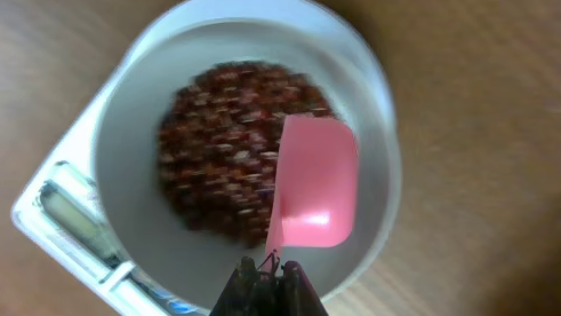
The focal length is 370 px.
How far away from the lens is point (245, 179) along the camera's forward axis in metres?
0.179

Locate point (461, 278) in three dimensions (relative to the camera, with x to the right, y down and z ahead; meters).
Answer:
(0.116, 0.077, 0.241)

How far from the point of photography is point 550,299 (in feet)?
0.790

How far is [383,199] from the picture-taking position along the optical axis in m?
0.145

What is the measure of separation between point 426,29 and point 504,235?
135mm

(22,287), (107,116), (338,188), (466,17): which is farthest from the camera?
(22,287)

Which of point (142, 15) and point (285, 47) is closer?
point (285, 47)

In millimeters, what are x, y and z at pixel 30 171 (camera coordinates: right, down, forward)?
(-165, 9, 240)

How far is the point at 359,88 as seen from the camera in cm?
17.1

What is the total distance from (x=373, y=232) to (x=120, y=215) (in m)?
0.104

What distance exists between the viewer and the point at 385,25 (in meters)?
0.207

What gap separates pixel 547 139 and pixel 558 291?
10.0 centimetres

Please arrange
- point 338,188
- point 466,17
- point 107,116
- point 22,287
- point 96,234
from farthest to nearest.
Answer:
1. point 22,287
2. point 96,234
3. point 466,17
4. point 107,116
5. point 338,188

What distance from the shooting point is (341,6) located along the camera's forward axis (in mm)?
206

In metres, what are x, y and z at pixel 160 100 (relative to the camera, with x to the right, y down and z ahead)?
(-0.054, -0.026, 0.167)

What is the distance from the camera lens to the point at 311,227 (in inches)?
4.64

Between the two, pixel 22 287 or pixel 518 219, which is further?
pixel 22 287

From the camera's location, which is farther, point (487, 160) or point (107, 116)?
point (487, 160)

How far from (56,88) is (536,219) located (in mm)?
307

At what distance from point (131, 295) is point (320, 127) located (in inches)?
7.31

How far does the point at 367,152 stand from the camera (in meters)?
0.156

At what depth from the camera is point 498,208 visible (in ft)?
0.750

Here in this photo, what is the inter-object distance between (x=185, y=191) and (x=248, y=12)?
0.301 feet
